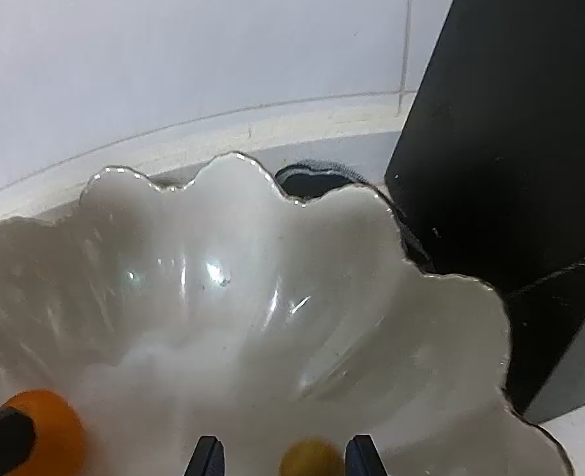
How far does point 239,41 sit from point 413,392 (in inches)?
7.43

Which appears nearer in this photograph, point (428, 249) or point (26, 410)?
point (26, 410)

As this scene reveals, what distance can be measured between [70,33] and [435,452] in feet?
0.818

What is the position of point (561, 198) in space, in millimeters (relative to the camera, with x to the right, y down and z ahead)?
(75, -16, 97)

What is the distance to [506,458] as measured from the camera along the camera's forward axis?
0.325ft

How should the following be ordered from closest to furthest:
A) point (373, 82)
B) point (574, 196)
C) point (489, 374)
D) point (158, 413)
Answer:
point (574, 196)
point (489, 374)
point (158, 413)
point (373, 82)

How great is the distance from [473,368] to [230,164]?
0.425 feet

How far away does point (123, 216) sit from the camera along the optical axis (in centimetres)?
18.5

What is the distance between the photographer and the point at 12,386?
0.161m

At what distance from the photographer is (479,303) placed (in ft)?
0.407

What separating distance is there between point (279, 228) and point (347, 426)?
8.8 centimetres

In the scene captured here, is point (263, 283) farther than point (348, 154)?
No

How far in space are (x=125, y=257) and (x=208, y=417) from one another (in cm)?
8.7

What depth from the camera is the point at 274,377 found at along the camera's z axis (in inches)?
6.67

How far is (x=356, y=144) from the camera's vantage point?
24.3 cm

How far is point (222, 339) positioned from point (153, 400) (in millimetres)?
44

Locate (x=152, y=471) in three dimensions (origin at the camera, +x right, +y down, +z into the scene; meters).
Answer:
(-0.062, 0.098, 0.146)

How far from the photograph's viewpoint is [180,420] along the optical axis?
162 mm

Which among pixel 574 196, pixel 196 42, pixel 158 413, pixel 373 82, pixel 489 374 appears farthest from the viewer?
pixel 373 82

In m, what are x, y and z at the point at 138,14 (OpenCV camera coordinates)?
(-0.074, -0.118, 0.171)

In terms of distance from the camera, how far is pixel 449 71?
14.6 centimetres

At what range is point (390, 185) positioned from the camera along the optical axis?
0.243 m
